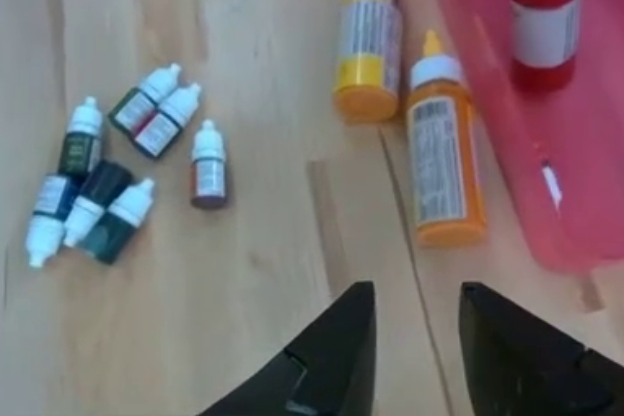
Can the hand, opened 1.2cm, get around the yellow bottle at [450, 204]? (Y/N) N.
